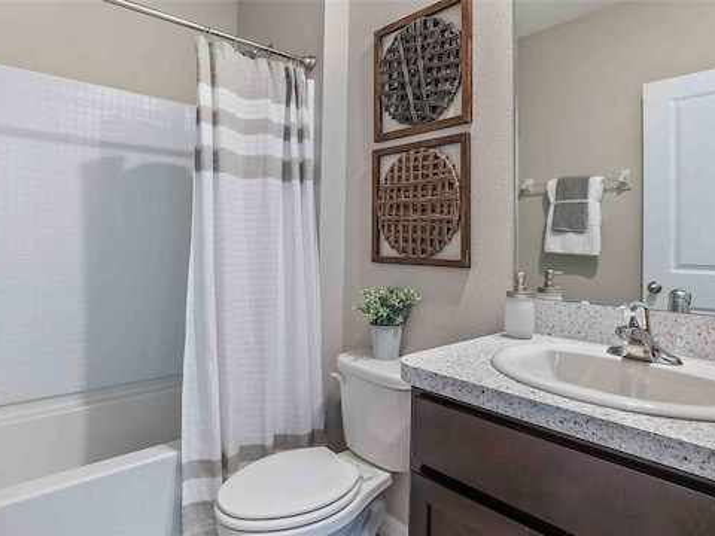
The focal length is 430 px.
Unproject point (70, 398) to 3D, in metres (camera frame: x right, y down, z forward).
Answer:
(-1.20, 0.55, 1.81)

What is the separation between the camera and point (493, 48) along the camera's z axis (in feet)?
4.50

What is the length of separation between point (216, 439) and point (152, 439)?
0.70 m

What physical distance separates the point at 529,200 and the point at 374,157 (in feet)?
2.23

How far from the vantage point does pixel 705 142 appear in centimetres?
100

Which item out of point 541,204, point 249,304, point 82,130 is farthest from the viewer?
point 82,130

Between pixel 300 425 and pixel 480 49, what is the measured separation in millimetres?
1489

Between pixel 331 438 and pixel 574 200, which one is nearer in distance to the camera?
pixel 574 200

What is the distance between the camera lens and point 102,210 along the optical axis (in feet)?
6.27

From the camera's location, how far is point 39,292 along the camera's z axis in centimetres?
177

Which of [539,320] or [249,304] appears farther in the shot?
[249,304]

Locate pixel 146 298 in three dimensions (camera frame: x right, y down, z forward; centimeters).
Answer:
(-99, 14, 203)

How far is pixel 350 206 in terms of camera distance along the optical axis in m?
1.89

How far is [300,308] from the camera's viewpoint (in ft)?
5.42

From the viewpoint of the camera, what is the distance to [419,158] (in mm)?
1576

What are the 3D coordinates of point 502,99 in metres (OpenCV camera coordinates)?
(0.46, -0.54, 1.36)

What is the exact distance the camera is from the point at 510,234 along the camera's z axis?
4.41 ft

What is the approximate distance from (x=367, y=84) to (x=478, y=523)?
1.62 m

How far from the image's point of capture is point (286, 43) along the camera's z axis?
2071 mm

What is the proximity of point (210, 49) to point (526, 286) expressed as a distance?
1.30 m

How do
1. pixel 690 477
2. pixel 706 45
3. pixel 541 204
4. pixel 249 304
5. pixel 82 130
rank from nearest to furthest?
1. pixel 690 477
2. pixel 706 45
3. pixel 541 204
4. pixel 249 304
5. pixel 82 130

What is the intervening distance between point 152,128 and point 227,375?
4.19ft
